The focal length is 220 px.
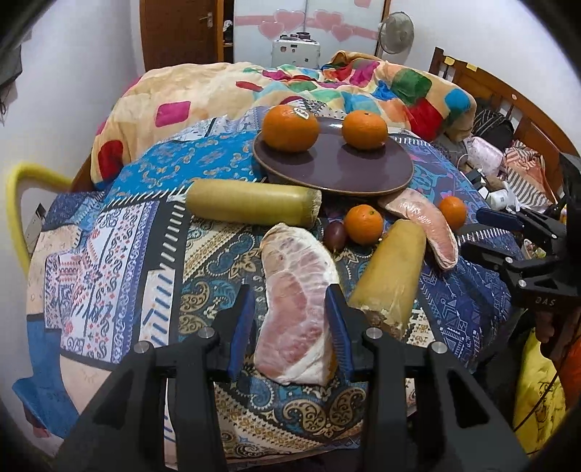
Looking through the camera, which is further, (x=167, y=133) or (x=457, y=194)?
(x=167, y=133)

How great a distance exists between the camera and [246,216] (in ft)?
0.584

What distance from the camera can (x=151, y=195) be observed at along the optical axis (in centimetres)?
21.4

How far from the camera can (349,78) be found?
0.808 m

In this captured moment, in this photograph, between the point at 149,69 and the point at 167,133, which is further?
the point at 149,69

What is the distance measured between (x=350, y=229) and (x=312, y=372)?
111 mm

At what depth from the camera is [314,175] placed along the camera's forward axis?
229 millimetres

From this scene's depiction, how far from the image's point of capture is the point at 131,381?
0.156ft

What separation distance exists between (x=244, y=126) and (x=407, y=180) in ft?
1.147

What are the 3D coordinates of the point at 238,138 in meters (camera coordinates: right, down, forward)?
(-0.073, -0.132, 0.283)

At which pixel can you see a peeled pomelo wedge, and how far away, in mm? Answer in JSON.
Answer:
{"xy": [296, 301], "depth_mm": 122}

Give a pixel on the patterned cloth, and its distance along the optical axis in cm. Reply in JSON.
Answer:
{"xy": [120, 251], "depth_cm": 16.4}

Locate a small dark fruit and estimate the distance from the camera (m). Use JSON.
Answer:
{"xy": [335, 234], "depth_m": 0.174}

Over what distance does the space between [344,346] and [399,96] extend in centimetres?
84.7

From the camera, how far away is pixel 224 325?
0.083 meters

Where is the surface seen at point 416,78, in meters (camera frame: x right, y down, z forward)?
(0.433, -0.537, 0.538)

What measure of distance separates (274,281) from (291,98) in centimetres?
44.6

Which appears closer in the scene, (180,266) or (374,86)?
(180,266)

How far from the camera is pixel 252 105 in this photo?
450mm

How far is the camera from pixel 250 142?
0.923 ft
